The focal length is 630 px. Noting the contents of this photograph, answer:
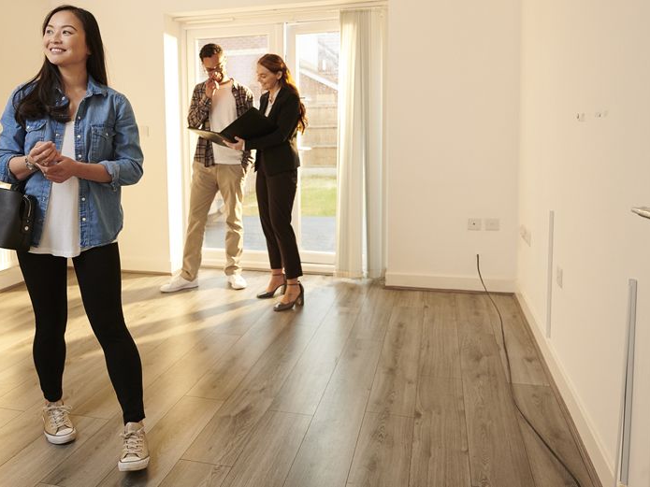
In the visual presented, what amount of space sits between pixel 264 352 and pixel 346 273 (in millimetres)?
1780

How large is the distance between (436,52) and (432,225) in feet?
3.83

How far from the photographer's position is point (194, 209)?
4295mm

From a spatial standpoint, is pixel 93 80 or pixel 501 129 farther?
pixel 501 129

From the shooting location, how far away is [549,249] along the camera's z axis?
294cm

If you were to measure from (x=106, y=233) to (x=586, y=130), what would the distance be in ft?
5.40

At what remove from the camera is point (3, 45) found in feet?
14.2

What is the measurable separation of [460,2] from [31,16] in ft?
9.99

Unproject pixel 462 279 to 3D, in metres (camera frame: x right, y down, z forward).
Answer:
(0.95, 0.25, 4.36)

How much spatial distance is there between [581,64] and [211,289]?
2.89 metres

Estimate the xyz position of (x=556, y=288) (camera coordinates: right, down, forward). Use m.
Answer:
(1.02, 0.20, 2.78)

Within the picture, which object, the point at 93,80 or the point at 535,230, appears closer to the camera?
the point at 93,80

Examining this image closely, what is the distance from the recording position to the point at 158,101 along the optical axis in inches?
190

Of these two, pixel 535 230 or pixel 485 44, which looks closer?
pixel 535 230

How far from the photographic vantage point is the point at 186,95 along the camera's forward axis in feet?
16.7

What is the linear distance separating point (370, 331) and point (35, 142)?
2.05 metres

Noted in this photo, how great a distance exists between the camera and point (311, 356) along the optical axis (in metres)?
2.98

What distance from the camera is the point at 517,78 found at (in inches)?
162

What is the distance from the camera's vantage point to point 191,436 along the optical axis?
217 centimetres

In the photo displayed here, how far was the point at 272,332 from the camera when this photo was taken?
133 inches

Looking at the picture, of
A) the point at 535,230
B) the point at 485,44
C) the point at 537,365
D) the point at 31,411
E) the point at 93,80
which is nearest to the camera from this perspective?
the point at 93,80

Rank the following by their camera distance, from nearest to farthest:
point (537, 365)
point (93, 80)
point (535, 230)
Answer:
1. point (93, 80)
2. point (537, 365)
3. point (535, 230)

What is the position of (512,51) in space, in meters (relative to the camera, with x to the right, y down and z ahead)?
(1.23, -1.25, 4.11)
